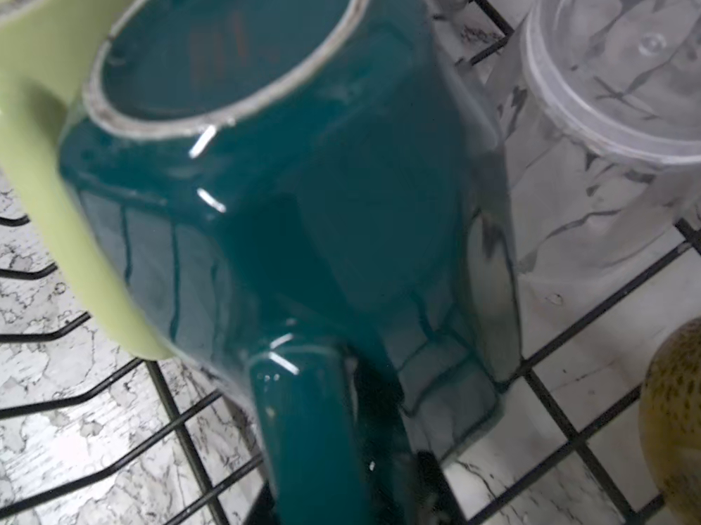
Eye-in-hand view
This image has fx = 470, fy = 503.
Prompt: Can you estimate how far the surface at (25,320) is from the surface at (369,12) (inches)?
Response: 8.4

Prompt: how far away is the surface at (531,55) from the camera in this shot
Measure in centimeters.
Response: 11.1

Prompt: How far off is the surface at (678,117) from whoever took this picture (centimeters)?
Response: 10.6

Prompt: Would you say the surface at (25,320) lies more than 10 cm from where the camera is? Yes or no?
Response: Yes

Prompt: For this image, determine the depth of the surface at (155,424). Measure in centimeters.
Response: 19.2

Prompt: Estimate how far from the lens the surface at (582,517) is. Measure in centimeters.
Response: 17.3

